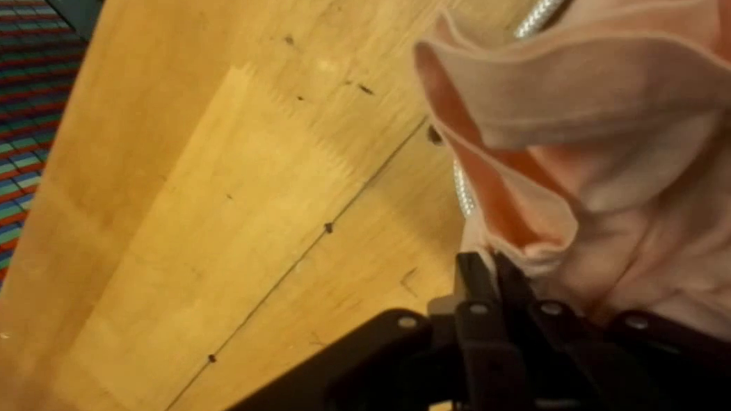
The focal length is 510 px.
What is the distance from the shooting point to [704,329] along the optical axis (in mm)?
150

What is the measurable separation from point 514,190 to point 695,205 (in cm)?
5.5

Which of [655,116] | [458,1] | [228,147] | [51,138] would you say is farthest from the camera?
[51,138]

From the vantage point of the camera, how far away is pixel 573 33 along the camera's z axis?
0.437ft

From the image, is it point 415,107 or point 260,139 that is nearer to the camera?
point 415,107

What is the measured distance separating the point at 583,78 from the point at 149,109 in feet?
0.65

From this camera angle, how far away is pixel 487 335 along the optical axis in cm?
11.4

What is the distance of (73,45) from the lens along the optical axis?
122.0 centimetres

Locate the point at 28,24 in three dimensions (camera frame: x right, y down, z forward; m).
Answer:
(-0.738, -0.397, 1.176)

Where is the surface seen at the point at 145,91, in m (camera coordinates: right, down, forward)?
(-0.103, -0.054, 0.248)

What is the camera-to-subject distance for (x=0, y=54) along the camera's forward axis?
1.08 metres

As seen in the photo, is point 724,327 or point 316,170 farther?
point 316,170

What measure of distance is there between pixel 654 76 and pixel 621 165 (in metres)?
0.03

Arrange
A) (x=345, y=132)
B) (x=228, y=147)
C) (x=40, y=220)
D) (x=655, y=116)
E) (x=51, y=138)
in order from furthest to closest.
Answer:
(x=51, y=138), (x=40, y=220), (x=228, y=147), (x=345, y=132), (x=655, y=116)

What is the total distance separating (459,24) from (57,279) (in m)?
0.30

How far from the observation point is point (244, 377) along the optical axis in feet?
0.96

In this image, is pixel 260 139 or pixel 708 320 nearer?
pixel 708 320

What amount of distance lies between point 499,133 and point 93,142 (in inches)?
8.72

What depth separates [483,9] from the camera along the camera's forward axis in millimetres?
170

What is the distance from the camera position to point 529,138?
0.15m

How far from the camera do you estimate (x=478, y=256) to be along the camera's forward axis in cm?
16.0

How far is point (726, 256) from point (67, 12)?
1.44 metres

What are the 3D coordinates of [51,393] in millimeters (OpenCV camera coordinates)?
(-238, 143, 400)
